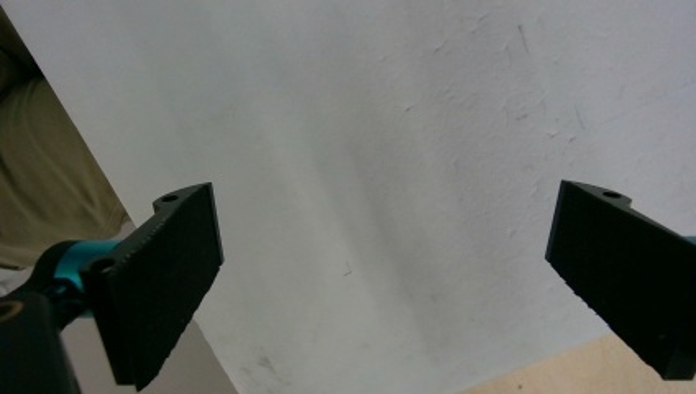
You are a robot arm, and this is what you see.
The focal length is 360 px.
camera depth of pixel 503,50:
18.4 centimeters.
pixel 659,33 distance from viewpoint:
18.1 centimeters.
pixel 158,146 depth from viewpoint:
19.8 centimeters.
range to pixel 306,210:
20.3 centimeters.
